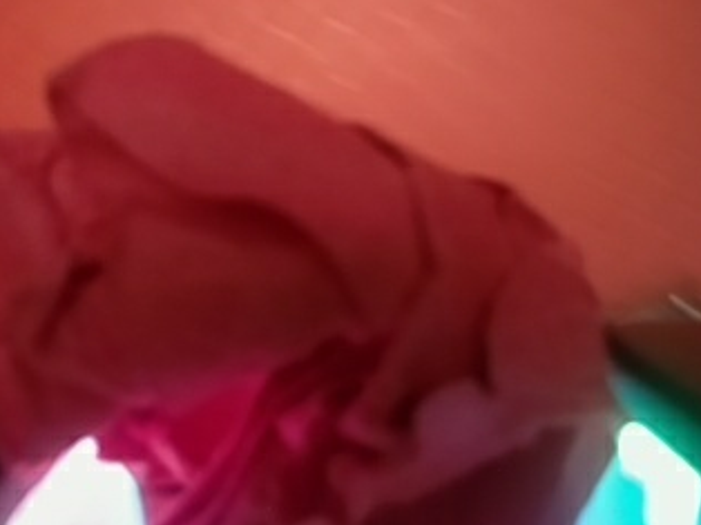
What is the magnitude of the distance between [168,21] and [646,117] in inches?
3.87

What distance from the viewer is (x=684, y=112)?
14.8 centimetres

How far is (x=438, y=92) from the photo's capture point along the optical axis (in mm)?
145

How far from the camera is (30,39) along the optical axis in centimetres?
13.9

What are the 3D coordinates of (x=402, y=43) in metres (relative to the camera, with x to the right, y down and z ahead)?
(0.010, -0.043, 0.143)

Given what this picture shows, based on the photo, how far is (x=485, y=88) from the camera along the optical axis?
5.73 inches

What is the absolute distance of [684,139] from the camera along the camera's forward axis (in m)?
0.150

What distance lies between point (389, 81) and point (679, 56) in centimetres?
6.0

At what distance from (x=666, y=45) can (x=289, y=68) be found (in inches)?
3.02

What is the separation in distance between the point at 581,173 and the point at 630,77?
22 mm

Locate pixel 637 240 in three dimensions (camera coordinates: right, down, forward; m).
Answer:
(0.060, -0.004, 0.153)

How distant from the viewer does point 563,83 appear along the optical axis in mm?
146

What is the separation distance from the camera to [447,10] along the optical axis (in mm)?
142

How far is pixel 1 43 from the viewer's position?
0.139m
